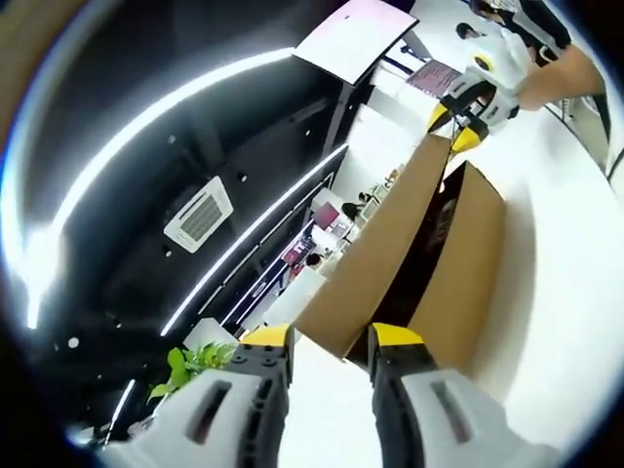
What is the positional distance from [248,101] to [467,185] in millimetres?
2617

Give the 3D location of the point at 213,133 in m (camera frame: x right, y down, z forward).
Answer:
(-1.295, -1.184, 1.869)

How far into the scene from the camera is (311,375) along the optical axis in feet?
1.507

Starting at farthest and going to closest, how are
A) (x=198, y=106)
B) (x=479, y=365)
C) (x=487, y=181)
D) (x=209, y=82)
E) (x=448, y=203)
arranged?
(x=198, y=106) → (x=209, y=82) → (x=448, y=203) → (x=487, y=181) → (x=479, y=365)

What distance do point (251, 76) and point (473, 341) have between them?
2675mm

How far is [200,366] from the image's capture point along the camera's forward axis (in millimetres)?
410

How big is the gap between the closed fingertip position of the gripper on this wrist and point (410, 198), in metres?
0.124

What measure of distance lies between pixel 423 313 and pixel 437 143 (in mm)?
215

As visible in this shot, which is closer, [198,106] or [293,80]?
[198,106]

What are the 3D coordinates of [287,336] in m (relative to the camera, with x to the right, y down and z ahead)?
(-0.020, 0.050, 0.094)

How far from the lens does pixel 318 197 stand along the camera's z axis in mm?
5346

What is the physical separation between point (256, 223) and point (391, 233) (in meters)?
4.192

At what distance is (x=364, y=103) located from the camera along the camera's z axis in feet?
14.109

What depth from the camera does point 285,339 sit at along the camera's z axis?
0.090 m

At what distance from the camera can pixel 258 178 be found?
3.263 metres

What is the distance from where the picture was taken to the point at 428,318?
0.430ft

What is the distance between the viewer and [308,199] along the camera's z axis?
5.217 meters

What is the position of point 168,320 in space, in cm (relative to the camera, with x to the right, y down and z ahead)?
(-300.0, 158.1, 279.1)

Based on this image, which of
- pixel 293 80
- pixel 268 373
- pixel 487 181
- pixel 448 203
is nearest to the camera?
pixel 268 373

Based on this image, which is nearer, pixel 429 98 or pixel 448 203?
pixel 448 203

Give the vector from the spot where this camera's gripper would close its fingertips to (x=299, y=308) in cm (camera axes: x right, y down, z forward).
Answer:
(-15.1, 36.4, 100.7)

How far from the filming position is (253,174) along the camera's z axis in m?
3.062

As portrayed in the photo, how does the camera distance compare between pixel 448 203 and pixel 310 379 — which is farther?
pixel 310 379

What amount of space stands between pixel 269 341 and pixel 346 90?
4.497 metres

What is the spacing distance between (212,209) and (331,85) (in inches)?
115.47

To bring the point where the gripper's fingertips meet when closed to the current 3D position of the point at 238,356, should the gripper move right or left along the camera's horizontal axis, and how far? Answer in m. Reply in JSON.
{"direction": "left", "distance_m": 0.034}

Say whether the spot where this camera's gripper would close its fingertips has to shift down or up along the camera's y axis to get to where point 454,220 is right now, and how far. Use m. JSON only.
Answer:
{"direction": "up", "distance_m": 0.066}
